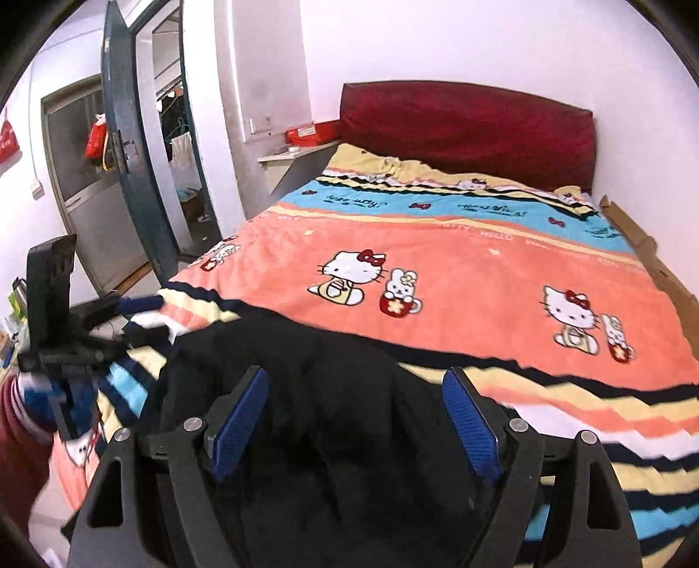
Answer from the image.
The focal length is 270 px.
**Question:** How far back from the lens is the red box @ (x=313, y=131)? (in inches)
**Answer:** 49.9 in.

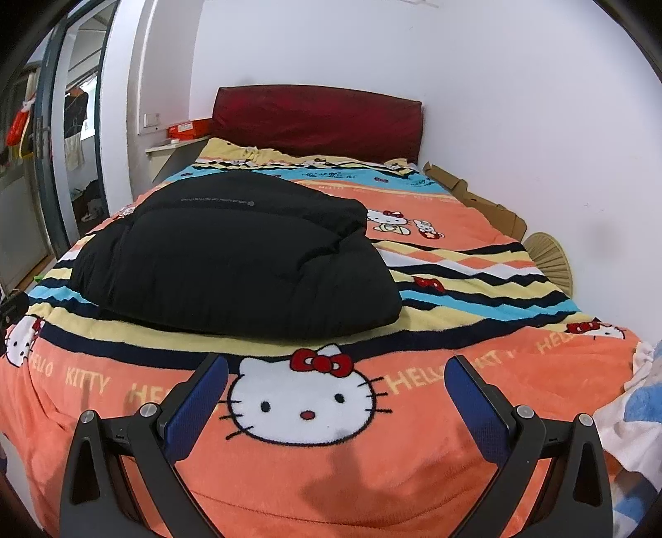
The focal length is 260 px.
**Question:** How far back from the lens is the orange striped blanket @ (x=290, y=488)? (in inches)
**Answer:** 5.9 in.

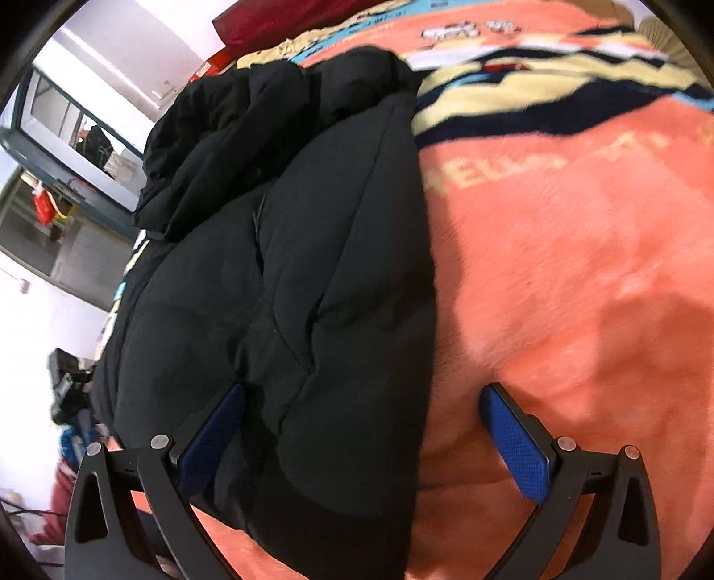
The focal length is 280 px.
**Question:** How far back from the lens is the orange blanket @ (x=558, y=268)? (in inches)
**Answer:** 3.5 in.

